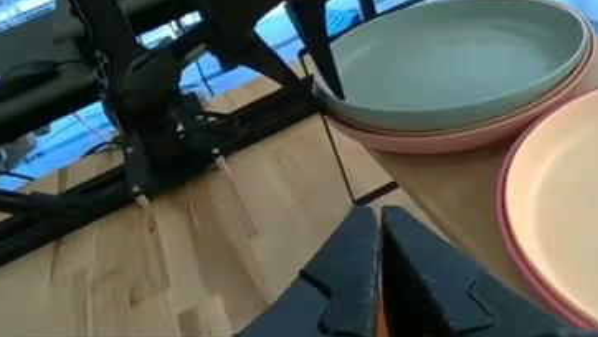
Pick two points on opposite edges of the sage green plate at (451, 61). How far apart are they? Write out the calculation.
True size ≈ 17.7 cm
Edges: (319, 94), (590, 32)
Apparent size = √((590 − 319)² + (94 − 32)²) = 278 px
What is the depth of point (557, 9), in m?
0.380
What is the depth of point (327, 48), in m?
0.334
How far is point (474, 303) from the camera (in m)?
0.066
